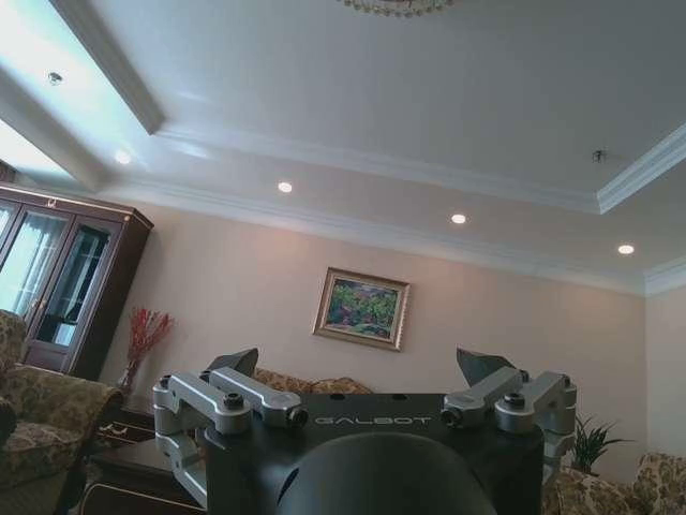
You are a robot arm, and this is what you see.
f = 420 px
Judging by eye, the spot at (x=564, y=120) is 2.27 metres from the camera.
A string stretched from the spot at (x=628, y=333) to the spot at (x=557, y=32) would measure 2.86 metres.
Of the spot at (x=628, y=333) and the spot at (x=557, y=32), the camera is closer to the spot at (x=557, y=32).
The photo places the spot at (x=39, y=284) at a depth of 3.38 metres.
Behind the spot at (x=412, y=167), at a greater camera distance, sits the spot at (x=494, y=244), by 0.77 metres.
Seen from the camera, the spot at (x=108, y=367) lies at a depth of 3.51 metres.
